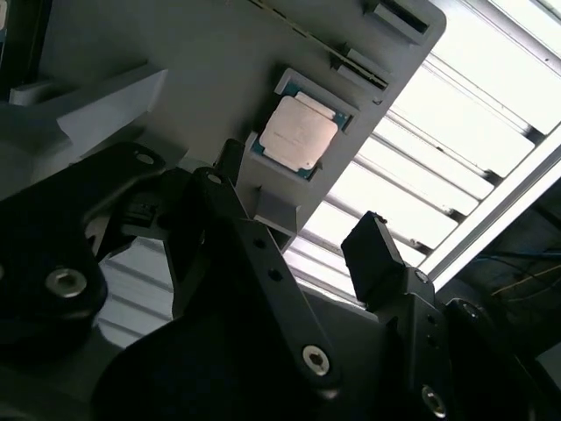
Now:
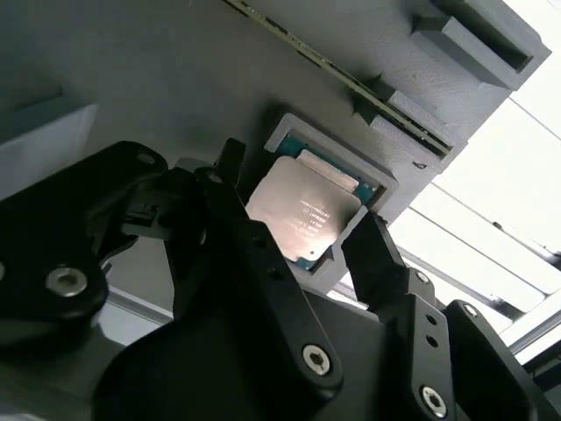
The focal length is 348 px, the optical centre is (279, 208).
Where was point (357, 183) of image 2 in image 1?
[334, 113]
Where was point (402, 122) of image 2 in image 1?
[358, 69]
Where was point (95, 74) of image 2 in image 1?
[168, 49]
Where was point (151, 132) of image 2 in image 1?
[201, 86]
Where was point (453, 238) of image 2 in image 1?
[407, 157]
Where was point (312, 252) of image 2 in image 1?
[308, 163]
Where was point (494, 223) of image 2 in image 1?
[438, 147]
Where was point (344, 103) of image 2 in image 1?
[323, 61]
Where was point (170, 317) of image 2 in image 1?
hidden
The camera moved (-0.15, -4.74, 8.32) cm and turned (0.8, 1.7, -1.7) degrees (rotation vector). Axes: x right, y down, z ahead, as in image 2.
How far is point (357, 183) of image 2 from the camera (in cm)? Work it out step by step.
In image 1: (334, 113)
Lens distortion: small
Without the rotation = (334, 113) rotated by (-0.8, -1.7, 1.7) degrees = (326, 120)
Parallax in y = 120 - 183 = -63 px
Pixels from centre = 120 - 208 = -88 px
Depth = (focal length · move down - pixels from centre · move ahead) / parallax = (348 · (-4.74) - (-88) · 8.32) / (-63) = (-1649.52 - (-732.16)) / (-63) = -917.36 / (-63) = 14.6 cm
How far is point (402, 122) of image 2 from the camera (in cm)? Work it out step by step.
In image 1: (358, 69)
Lens distortion: small
Without the rotation = (358, 69) rotated by (-0.8, -1.7, 1.7) degrees = (351, 78)
Parallax in x = 351 - 402 = -51 px
Pixels from centre = 351 - 279 = 72 px
Depth = (focal length · move right - pixels from centre · move ahead) / parallax = (348 · (-0.15) - 72 · 8.32) / (-51) = (-52.2 - 599.04) / (-51) = -651.24 / (-51) = 12.8 cm
